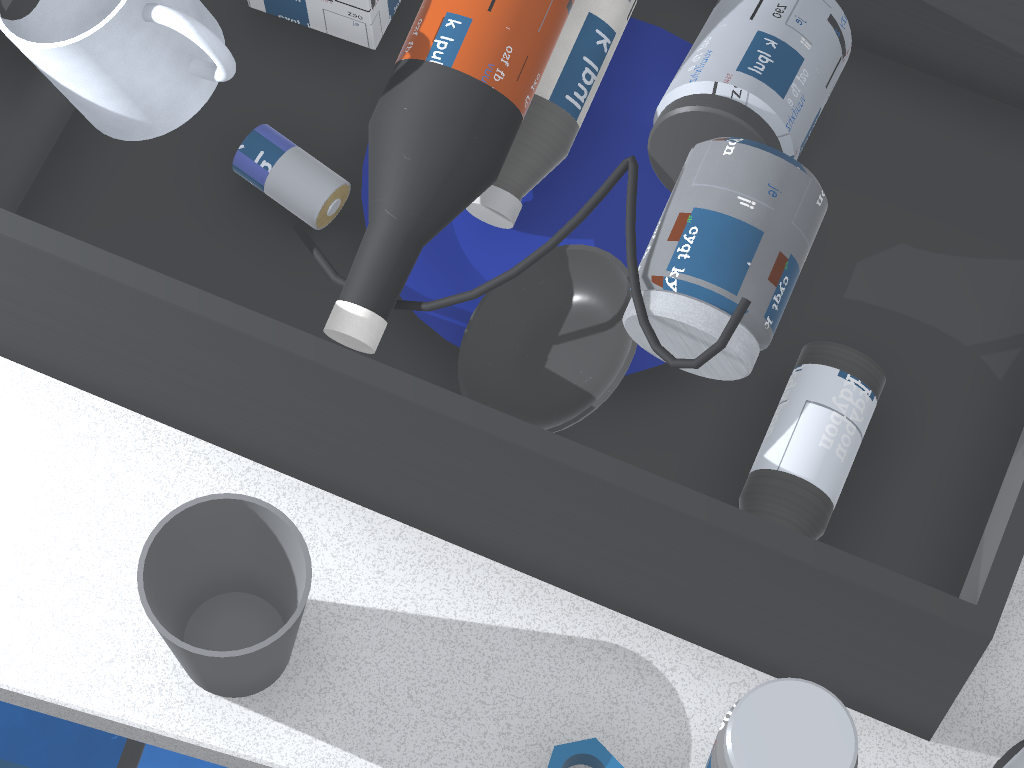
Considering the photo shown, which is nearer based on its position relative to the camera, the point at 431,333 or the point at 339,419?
the point at 339,419

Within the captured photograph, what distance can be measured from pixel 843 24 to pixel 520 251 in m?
0.223

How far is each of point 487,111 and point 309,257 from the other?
0.535 ft

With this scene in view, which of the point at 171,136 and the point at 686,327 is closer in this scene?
the point at 686,327

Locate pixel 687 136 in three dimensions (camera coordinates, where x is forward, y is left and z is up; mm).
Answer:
(1493, -95, 134)

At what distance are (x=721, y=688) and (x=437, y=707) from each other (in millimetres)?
153

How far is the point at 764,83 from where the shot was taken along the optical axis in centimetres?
149.0

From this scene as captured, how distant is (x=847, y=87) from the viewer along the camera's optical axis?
5.361 ft

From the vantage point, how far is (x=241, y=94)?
1615 millimetres

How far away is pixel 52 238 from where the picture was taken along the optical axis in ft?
4.547

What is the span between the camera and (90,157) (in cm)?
159.4

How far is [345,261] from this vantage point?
61.95 inches

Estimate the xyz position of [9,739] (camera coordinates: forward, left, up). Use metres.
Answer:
(2.262, 0.412, -0.292)

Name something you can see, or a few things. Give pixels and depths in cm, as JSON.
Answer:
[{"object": "bottle", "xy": [556, 106], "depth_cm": 155.2}, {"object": "jar", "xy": [727, 253], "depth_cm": 140.6}]

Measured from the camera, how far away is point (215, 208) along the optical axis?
1584 mm

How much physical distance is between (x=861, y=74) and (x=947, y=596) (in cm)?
42.3

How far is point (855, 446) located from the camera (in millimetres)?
1501
